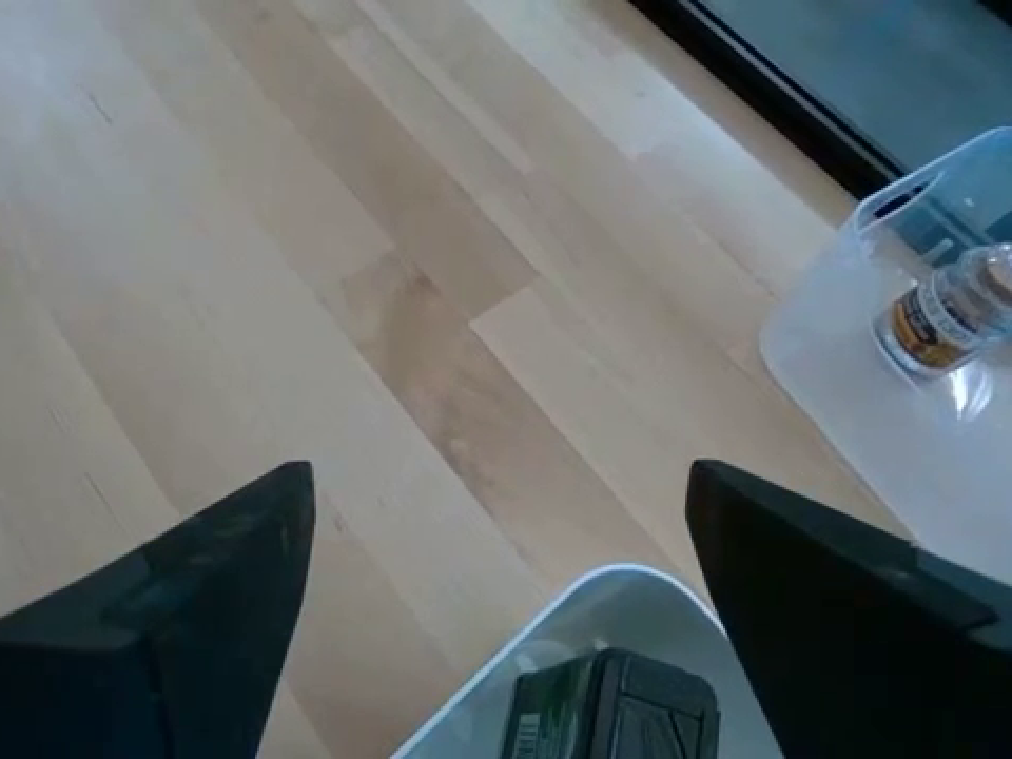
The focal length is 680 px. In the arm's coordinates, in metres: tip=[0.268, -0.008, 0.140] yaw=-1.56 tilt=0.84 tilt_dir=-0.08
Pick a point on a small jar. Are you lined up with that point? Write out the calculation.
Small jar: pixel (985, 296)
Spot straight below the gripper: (434, 623)
Error right in the image ≈ 0.229 m
Error up in the image ≈ 0.128 m
Image right, in the arm's axes = (cos(yaw), sin(yaw)) = (cos(-1.56), sin(-1.56)) = (0.011, -1.000)
Image up, in the arm's axes = (-sin(yaw), cos(yaw)) = (1.000, 0.011)
Move = error right × image right + error up × image up = 0.229 × (0.011, -1.000) + 0.128 × (1.000, 0.011) = (0.131, -0.228) m
Goal = tip + move = (0.268, -0.008) + (0.131, -0.228) = (0.399, -0.236) m
Distance to move = √(0.131² + (-0.228)²) = 0.263 m
Lined up (within 0.02 m)? 0.263 ≥ 0.02, so no
